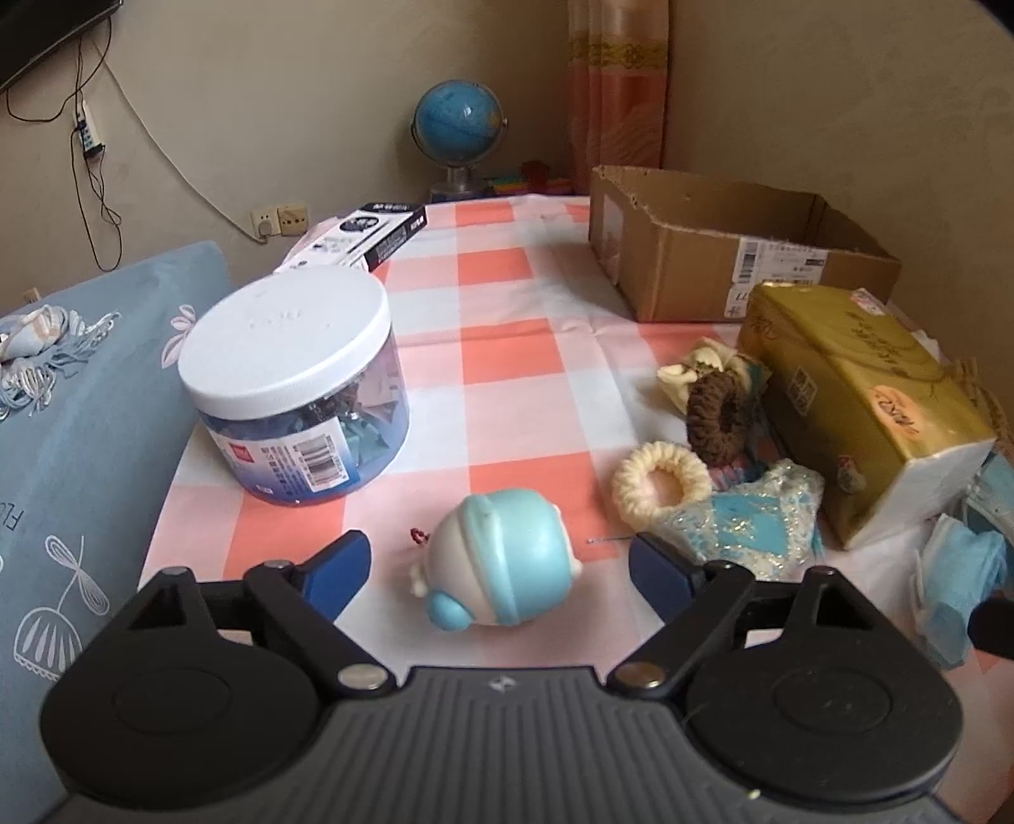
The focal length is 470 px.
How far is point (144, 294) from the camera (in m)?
0.547
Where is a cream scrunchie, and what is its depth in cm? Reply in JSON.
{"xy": [659, 482], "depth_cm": 20.0}
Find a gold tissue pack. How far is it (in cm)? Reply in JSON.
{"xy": [862, 393], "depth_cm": 15.3}
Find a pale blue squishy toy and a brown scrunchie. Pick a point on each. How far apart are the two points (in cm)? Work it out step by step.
Pale blue squishy toy: pixel (500, 567), depth ≈ 13.3 cm
Brown scrunchie: pixel (716, 412), depth ≈ 19.0 cm
Gap across the image ≈ 10.4 cm
Depth gap = 19.0 - 13.3 = 5.7 cm
Distance = sqrt(gap across the image^2 + depth gap^2) = sqrt(10.4^2 + 5.7^2) = 11.9 cm
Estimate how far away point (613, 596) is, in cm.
16.4
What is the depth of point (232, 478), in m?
0.209
